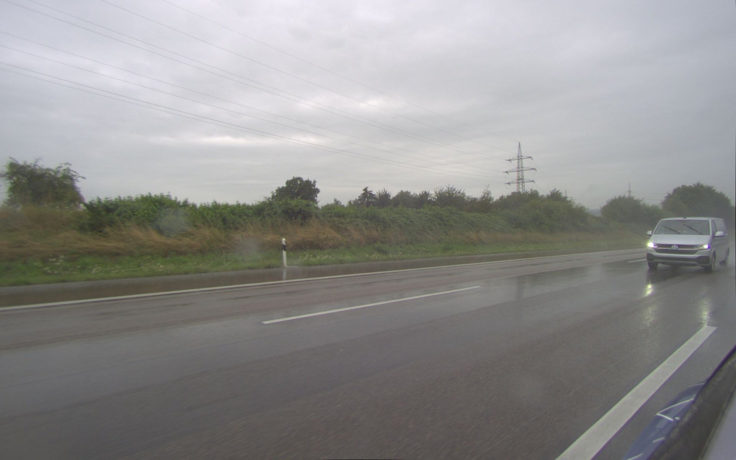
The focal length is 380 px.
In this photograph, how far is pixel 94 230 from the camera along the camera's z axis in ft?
48.5

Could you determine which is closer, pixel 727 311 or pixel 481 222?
pixel 727 311

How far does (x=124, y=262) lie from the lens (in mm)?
13452

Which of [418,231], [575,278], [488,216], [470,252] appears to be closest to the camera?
[575,278]

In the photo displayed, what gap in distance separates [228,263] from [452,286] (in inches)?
361

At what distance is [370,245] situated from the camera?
21.2 m

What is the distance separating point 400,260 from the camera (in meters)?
18.9

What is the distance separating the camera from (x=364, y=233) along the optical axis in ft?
73.1

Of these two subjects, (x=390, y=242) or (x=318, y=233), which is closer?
(x=318, y=233)

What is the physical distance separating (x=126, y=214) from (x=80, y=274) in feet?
18.2

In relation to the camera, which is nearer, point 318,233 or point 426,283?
point 426,283

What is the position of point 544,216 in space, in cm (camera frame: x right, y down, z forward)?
(1923, -98, 4022)

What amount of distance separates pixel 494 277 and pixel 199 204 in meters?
15.2

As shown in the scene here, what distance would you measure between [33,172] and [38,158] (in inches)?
75.5

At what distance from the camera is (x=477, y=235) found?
2870 cm

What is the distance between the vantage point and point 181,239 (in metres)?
16.0

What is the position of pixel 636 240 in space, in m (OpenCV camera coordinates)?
(33.97, 1.73, 47.31)

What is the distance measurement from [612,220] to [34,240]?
59.2m

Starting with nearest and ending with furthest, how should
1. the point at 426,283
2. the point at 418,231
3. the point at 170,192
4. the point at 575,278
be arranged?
the point at 426,283
the point at 575,278
the point at 170,192
the point at 418,231

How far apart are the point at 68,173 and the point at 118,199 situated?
43980mm

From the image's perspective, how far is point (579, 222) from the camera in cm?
4718

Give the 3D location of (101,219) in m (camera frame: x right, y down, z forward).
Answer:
(-10.21, -0.24, 14.88)

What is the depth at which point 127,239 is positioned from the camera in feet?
47.9
